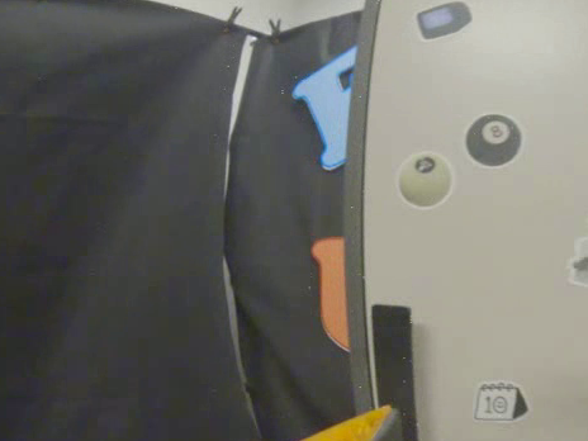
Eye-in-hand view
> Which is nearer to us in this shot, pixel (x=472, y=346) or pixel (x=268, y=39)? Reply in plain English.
The closer one is pixel (x=472, y=346).
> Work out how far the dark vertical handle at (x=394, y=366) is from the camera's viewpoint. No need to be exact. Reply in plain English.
That's 299 mm.
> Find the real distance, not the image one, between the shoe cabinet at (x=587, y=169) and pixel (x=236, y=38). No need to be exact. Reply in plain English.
Around 1318 mm.
